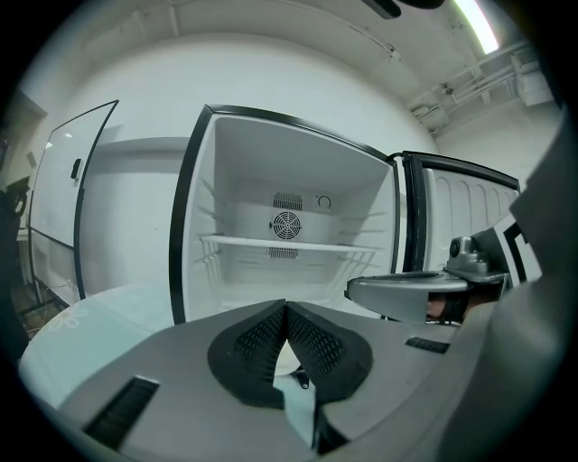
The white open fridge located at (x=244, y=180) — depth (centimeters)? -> about 36.4 centimeters
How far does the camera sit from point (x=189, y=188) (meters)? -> about 0.152 meters
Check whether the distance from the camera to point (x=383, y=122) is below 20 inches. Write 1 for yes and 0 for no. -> 0
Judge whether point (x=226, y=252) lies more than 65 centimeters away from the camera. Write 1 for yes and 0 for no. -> 0
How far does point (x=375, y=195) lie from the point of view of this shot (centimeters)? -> about 29.0 centimeters
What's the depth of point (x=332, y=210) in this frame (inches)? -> about 16.9 inches
